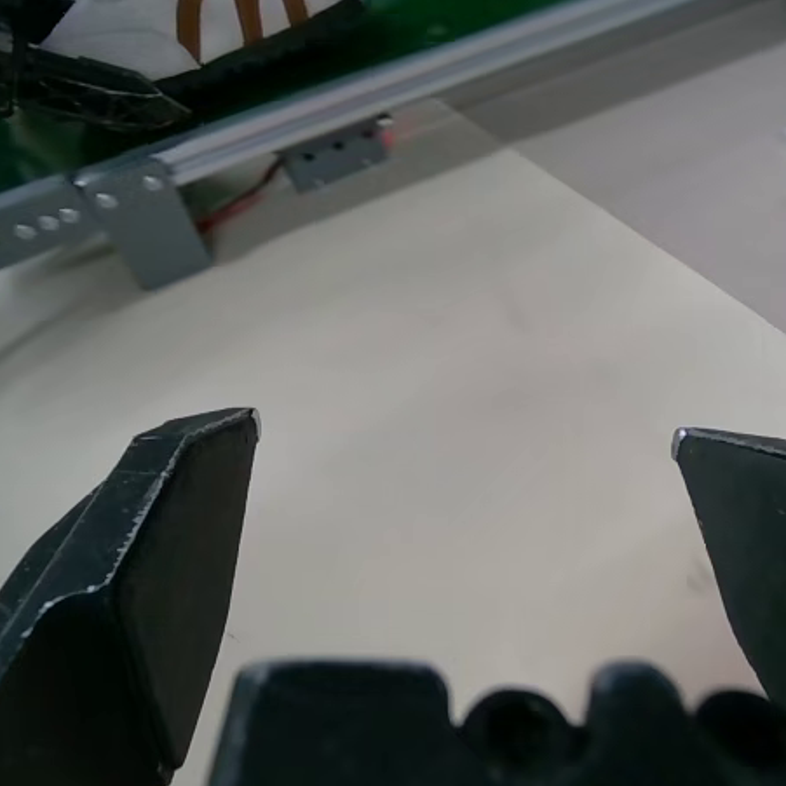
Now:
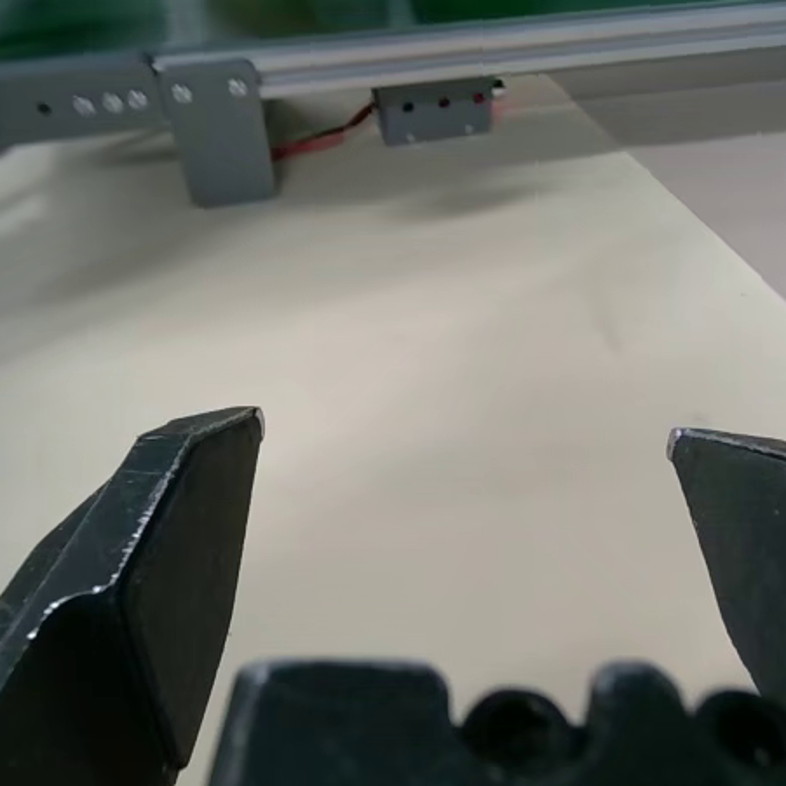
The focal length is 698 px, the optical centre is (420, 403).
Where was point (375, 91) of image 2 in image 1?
[277, 152]
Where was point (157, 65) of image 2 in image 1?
[79, 181]
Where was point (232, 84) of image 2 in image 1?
[148, 181]
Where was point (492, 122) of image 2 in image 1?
[387, 150]
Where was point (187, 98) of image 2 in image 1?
[112, 203]
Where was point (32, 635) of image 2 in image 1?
on the gripper
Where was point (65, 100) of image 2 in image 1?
[8, 230]
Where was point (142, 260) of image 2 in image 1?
[107, 348]
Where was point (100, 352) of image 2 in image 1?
[89, 438]
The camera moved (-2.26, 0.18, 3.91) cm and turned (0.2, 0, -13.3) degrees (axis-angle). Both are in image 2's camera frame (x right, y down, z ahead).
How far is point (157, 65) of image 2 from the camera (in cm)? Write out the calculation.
Match in image 1: (79, 181)
Lens distortion: small
Without the rotation = (79, 181) rotated by (-0.2, 0, 13.3) degrees = (139, 111)
Shift in y = 111 - 65 = 46 px
Pixels from centre = 111 - 403 = -292 px
Depth = (focal length × move down - pixels from centre × move ahead) / shift = (698 × 0.18 - (-292) × 3.91) / 46 = (125.64 - (-1141.72)) / 46 = 1267.36 / 46 = 27.6 cm
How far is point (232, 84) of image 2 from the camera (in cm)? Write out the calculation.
Match in image 1: (148, 181)
Lens distortion: small
Without the rotation = (148, 181) rotated by (-0.2, 0, 13.3) degrees = (206, 127)
Shift in y = 127 - 84 = 43 px
Pixels from centre = 127 - 403 = -276 px
Depth = (focal length × move down - pixels from centre × move ahead) / shift = (698 × 0.18 - (-276) × 3.91) / 43 = (125.64 - (-1079.16)) / 43 = 1204.8 / 43 = 28.0 cm
